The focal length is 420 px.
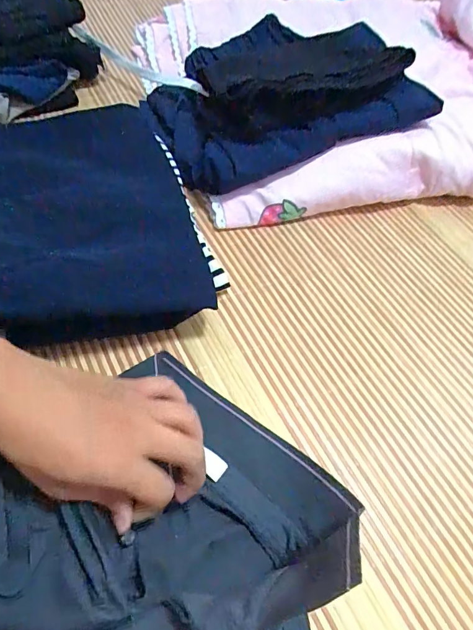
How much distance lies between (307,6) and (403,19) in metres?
0.147

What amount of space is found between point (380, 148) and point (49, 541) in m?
0.485

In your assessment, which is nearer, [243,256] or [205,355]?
[205,355]

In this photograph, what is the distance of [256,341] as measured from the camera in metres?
0.407

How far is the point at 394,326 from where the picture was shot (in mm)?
447

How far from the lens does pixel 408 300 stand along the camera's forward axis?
46.8 cm

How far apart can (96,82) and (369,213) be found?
42.5 cm

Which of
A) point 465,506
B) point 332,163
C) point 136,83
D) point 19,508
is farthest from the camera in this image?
point 136,83

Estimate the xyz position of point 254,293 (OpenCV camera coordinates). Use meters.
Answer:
(0.017, -0.022, 0.436)

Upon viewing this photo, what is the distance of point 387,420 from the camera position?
1.247 ft

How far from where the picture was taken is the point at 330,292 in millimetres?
460

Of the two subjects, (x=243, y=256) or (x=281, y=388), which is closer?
(x=281, y=388)

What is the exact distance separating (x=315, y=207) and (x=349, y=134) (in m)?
0.085

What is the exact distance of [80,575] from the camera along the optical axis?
0.790 feet

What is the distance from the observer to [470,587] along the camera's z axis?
311 mm

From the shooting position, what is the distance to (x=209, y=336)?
1.298ft

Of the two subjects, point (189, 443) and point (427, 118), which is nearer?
point (189, 443)

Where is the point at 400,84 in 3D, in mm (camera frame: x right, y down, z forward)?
(176, -249, 484)

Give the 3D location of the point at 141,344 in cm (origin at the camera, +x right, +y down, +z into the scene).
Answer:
(-8.7, 2.8, 38.1)

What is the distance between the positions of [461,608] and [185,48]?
2.275 ft

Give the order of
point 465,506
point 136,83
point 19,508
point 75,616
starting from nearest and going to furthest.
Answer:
point 75,616 → point 19,508 → point 465,506 → point 136,83

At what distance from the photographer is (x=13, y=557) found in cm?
25.7

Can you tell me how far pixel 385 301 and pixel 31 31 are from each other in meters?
0.558
